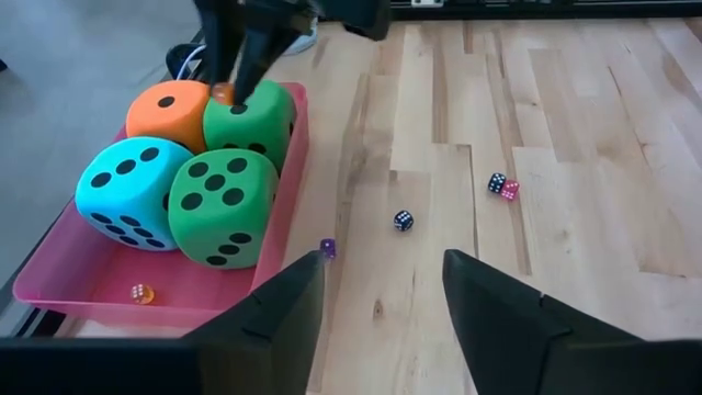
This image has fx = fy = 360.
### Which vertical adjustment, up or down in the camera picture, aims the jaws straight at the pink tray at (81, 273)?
down

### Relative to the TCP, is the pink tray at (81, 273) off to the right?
No.

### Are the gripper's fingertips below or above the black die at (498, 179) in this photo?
Below.

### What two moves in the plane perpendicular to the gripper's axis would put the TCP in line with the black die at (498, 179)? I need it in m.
0.131 to the right, then 0.043 down

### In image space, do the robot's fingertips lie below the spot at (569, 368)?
No.

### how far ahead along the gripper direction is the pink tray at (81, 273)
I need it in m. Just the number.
0.182

